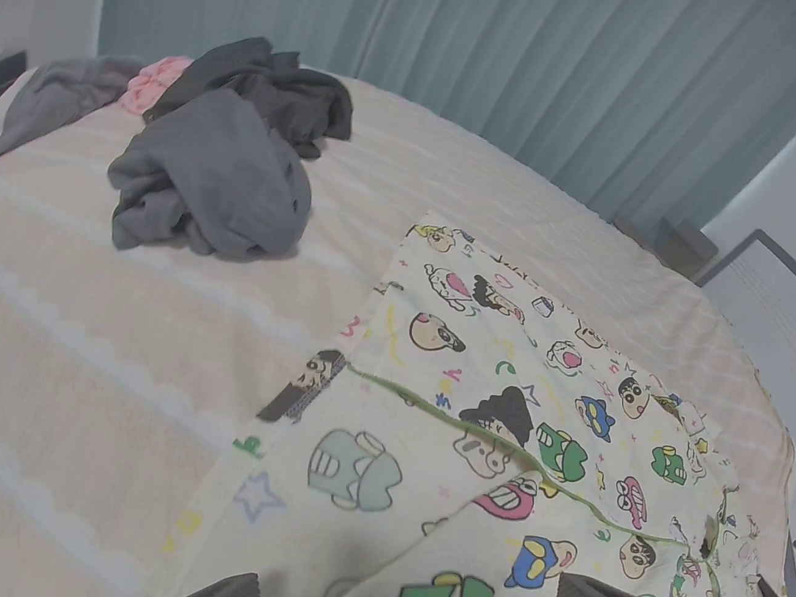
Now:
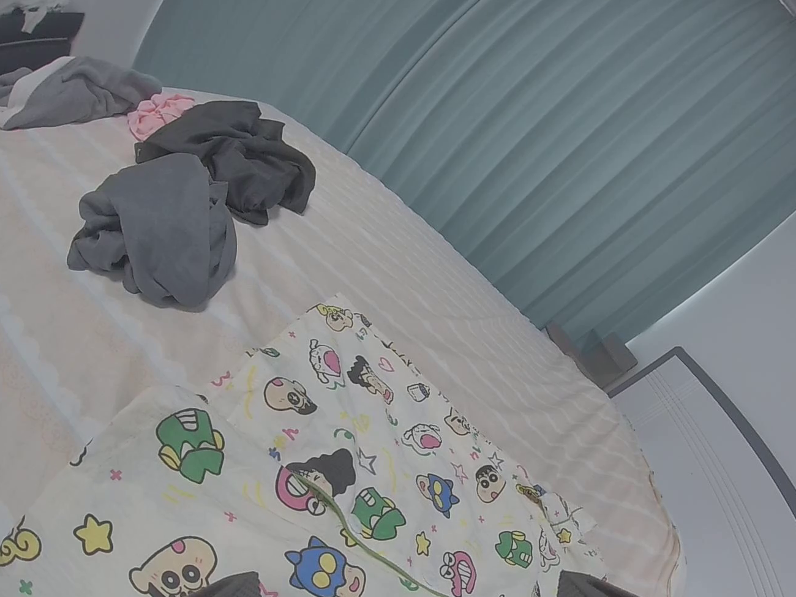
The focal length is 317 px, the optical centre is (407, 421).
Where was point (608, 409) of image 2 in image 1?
[705, 304]
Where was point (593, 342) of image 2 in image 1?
[665, 231]
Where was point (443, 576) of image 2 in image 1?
[622, 508]
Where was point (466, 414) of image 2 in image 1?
[592, 325]
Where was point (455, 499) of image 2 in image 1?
[611, 420]
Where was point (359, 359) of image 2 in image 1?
[478, 279]
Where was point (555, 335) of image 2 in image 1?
[624, 229]
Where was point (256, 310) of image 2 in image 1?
[354, 243]
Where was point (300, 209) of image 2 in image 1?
[346, 135]
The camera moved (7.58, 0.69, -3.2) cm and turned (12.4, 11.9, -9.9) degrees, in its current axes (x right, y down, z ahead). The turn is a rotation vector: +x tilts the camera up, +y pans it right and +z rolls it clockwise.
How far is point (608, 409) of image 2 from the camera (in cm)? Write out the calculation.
In image 1: (705, 304)
Lens distortion: too large to triangulate
Depth ~ 81.8 cm
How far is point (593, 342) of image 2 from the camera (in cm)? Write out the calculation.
In image 1: (665, 231)
Lens distortion: too large to triangulate
Depth ~ 152.5 cm
